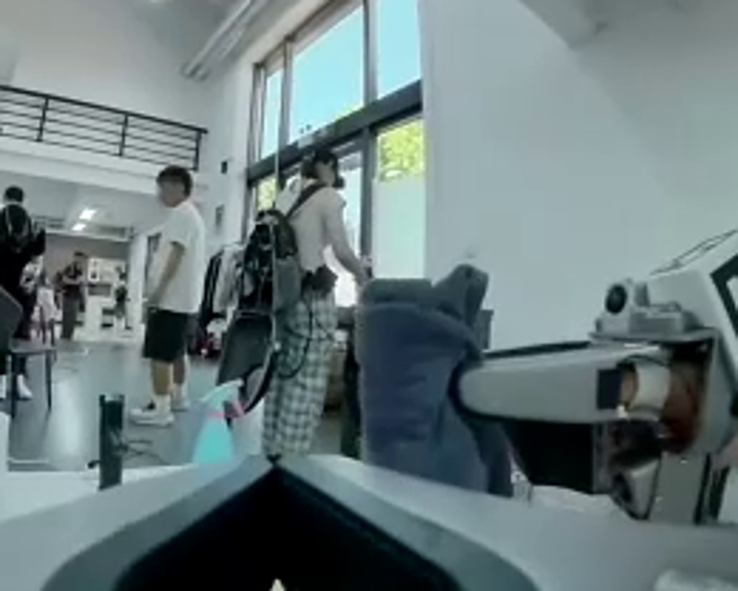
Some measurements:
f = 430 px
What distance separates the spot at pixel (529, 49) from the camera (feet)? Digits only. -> 8.2
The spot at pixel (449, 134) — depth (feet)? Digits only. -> 9.8
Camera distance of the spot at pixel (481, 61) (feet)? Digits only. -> 9.1
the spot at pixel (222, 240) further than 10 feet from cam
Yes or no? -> Yes.
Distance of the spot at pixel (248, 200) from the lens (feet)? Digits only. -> 18.9
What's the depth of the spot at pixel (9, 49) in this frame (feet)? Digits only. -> 13.7
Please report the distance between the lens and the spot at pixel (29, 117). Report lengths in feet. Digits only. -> 14.6
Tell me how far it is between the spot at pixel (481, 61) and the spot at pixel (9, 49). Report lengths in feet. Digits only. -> 21.1
